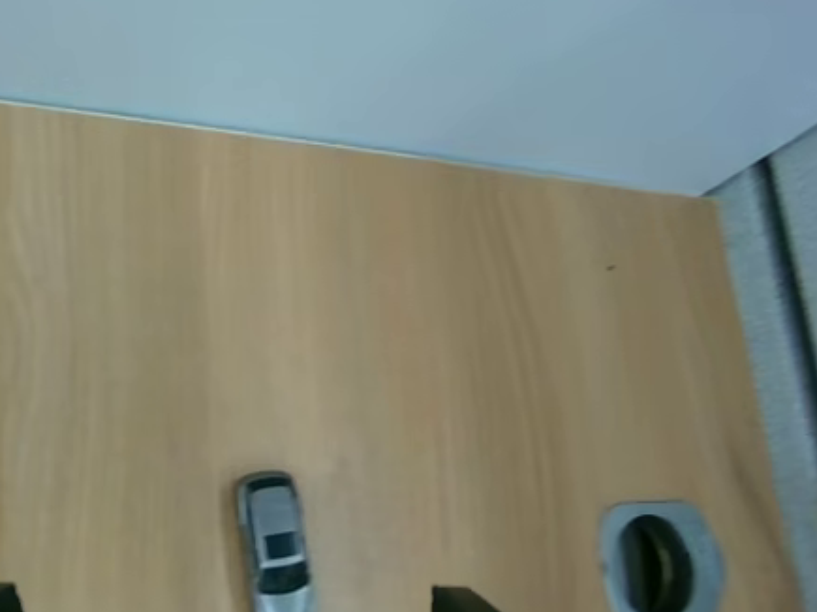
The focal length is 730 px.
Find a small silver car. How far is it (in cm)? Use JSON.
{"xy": [278, 584], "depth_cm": 29.7}
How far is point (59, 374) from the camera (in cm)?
30.5
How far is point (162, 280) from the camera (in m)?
0.330
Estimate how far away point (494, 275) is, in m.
0.392
